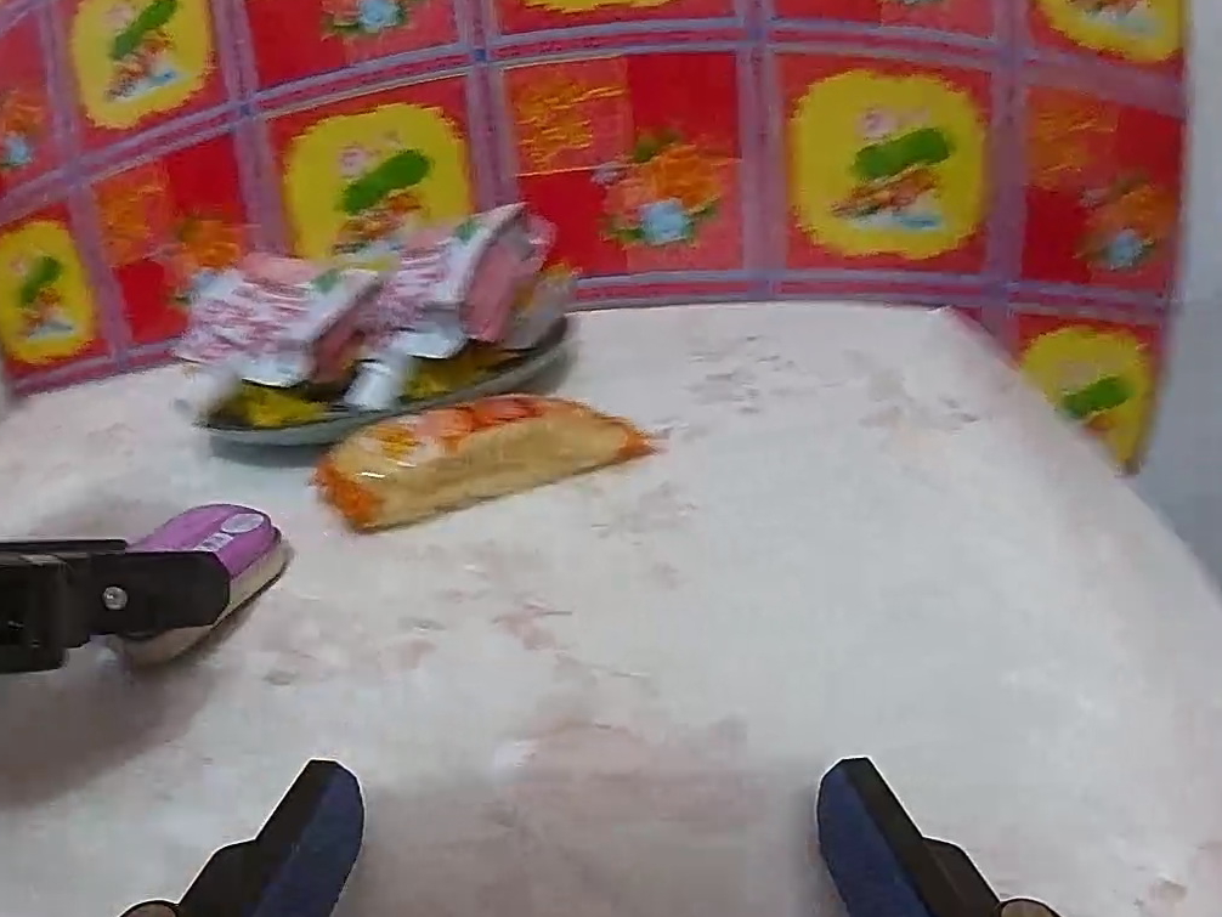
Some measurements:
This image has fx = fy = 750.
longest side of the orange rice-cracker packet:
9.0 cm
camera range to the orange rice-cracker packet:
21.2 cm
